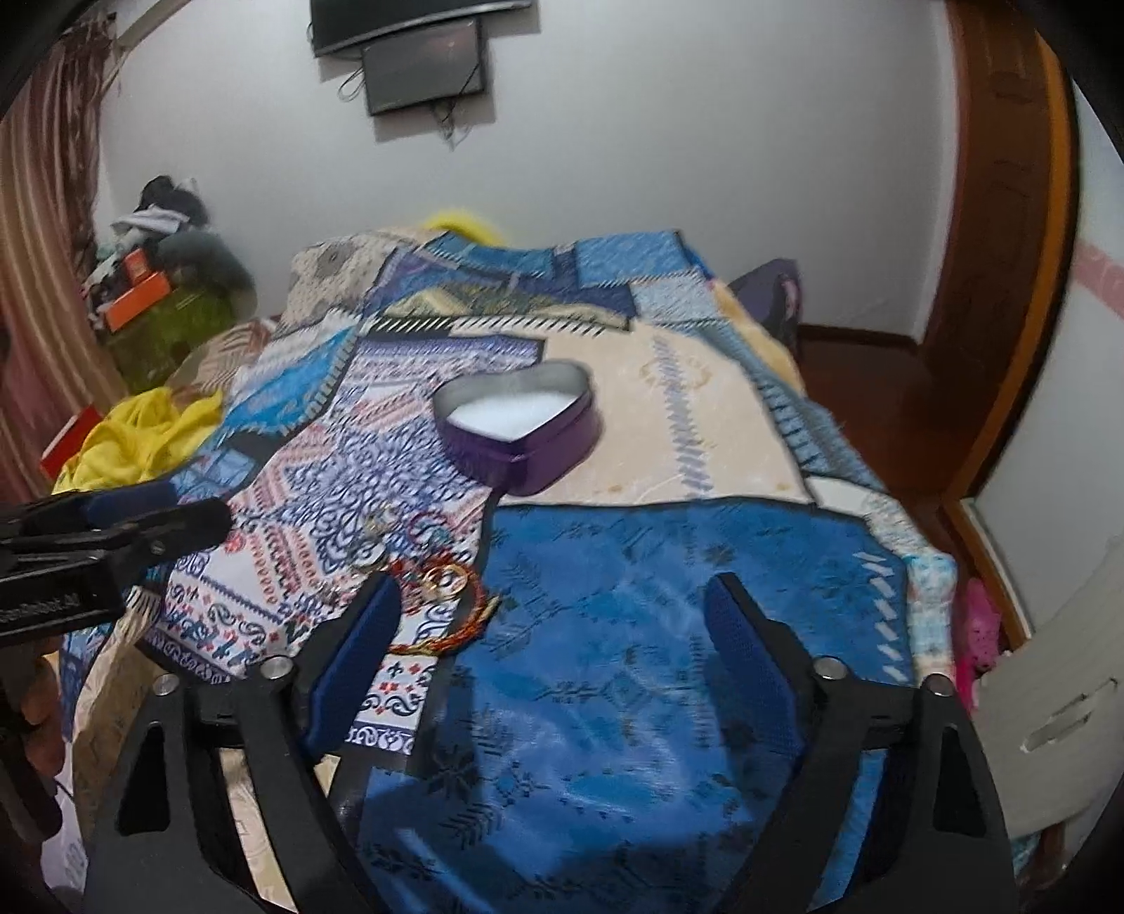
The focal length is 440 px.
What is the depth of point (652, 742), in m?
0.12
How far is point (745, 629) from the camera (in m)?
0.09
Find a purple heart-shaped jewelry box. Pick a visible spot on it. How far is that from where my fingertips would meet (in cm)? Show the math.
Where the fingertips would meet: at (551, 585), depth ~ 12.9 cm
Purple heart-shaped jewelry box: at (528, 465), depth ~ 21.7 cm
Ahead = object depth - fingertip depth = 21.7 - 12.9 = 8.8 cm
Right of the fingertips ~ -1.1 cm
Down from the fingertips ~ -3.7 cm
Straight-line distance = sqrt(ahead**2 + right**2 + down**2) = sqrt(8.8**2 + (-1.1)**2 + (-3.7)**2) = 9.6 cm
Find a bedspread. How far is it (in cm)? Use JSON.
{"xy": [575, 763], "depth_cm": 11.7}
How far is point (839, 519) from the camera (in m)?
0.19
